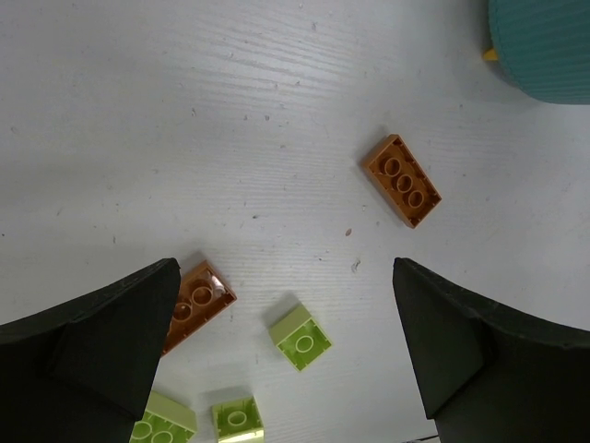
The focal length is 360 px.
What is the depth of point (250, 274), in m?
0.246
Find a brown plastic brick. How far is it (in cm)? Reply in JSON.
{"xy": [390, 165], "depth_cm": 25.3}
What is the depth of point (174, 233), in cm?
22.2
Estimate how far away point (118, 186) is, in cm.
20.5
